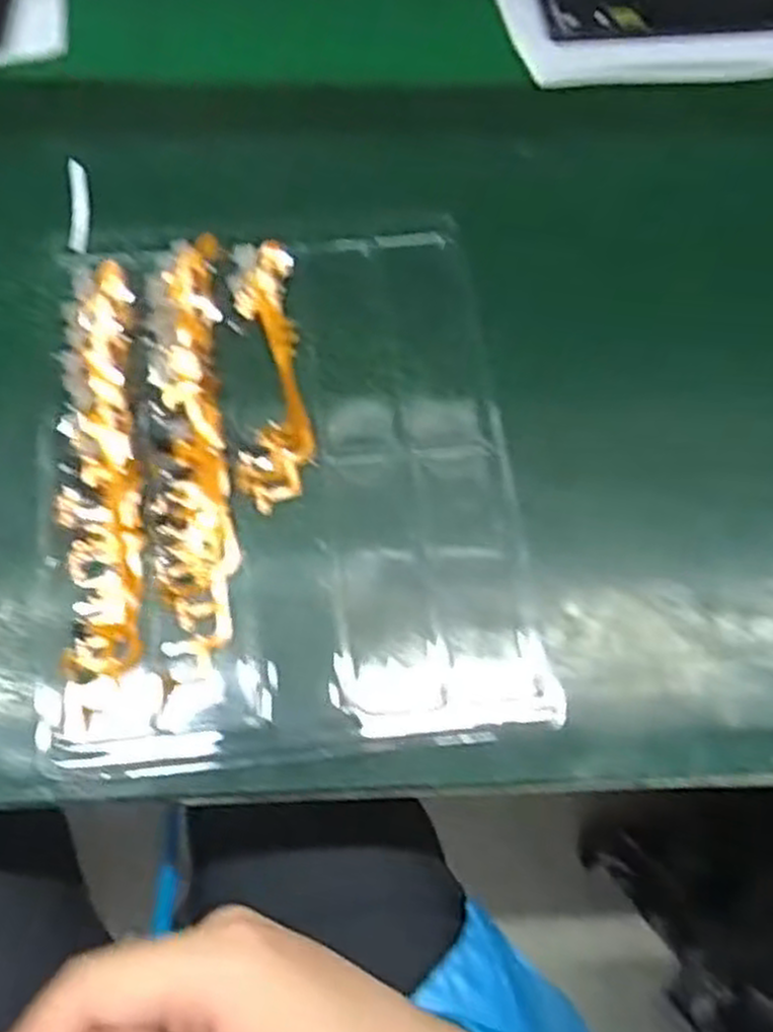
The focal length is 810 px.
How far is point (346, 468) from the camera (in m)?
0.380
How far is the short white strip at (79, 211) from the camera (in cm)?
43.1
